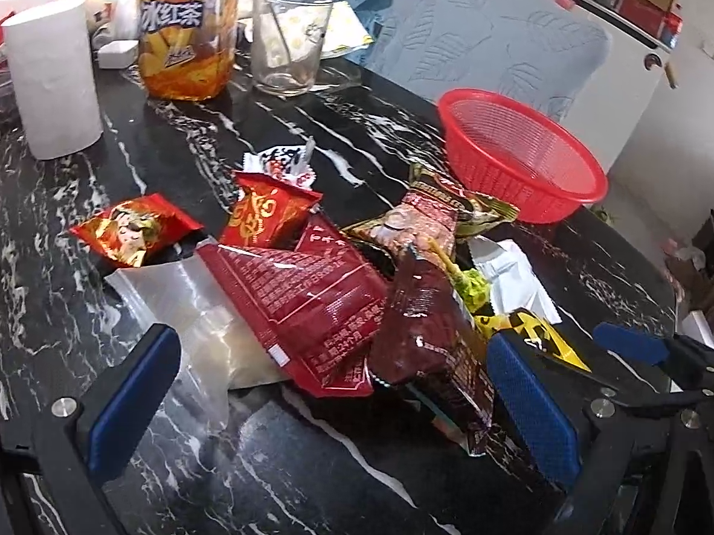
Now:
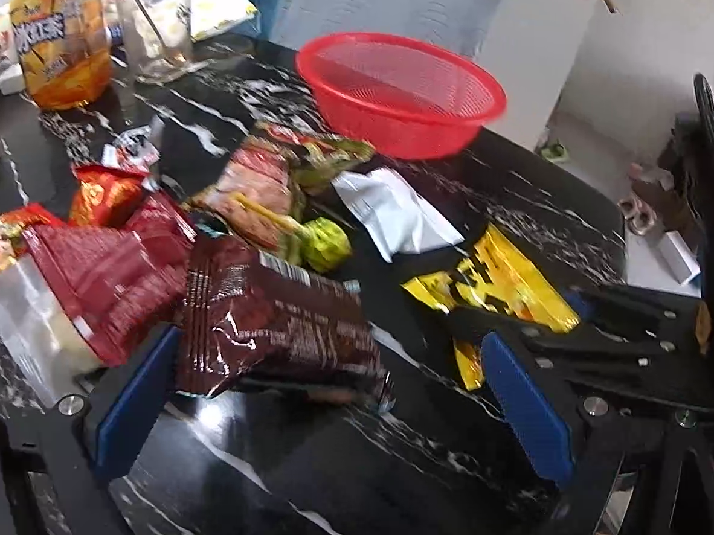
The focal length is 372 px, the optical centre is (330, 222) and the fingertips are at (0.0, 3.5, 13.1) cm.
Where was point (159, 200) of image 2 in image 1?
[321, 224]
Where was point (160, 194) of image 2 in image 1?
[318, 217]
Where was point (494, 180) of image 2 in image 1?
[584, 249]
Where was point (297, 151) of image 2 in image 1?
[464, 204]
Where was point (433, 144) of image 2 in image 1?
[543, 211]
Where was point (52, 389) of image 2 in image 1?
[215, 409]
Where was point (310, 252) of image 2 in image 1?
[462, 297]
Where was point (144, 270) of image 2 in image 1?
[364, 303]
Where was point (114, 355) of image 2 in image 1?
[311, 384]
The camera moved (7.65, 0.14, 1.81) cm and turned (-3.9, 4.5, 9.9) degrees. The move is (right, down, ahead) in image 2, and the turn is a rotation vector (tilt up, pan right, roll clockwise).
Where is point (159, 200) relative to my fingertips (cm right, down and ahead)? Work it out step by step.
Match in image 1: (321, 224)
Lens distortion: too large to triangulate
Depth ≈ 19.0 cm
Right of the camera ≈ -9.5 cm
Down from the camera ≈ -1.2 cm
Offset = (right, down, depth) − fingertips = (-9.5, -1.2, 19.0) − (0.0, 3.5, 13.1) = (-9.5, -4.7, 5.9) cm
If I closed now, would that point be between the fingertips? no
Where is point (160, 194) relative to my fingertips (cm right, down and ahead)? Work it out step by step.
Match in image 1: (318, 217)
Lens distortion: too large to triangulate
Depth ≈ 19.6 cm
Right of the camera ≈ -9.7 cm
Down from the camera ≈ -1.6 cm
Offset = (right, down, depth) − fingertips = (-9.7, -1.6, 19.6) − (0.0, 3.5, 13.1) = (-9.7, -5.1, 6.5) cm
If I closed now, would that point be between the fingertips? no
